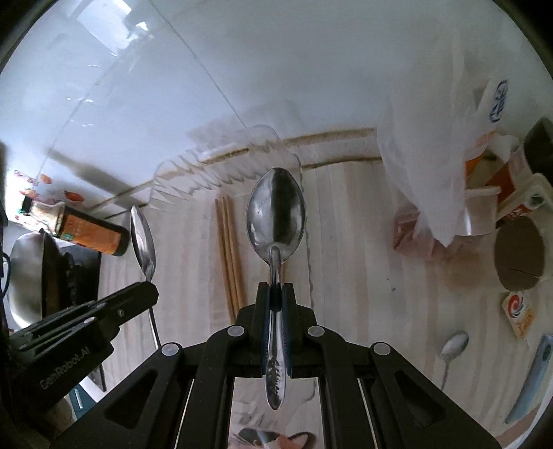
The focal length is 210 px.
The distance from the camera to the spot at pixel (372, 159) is 24 centimetres.
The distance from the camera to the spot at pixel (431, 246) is 18 centimetres.
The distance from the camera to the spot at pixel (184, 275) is 28 centimetres.
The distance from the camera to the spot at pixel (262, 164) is 26 centimetres.
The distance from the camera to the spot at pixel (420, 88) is 10 centimetres.
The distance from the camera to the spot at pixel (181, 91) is 15 centimetres.
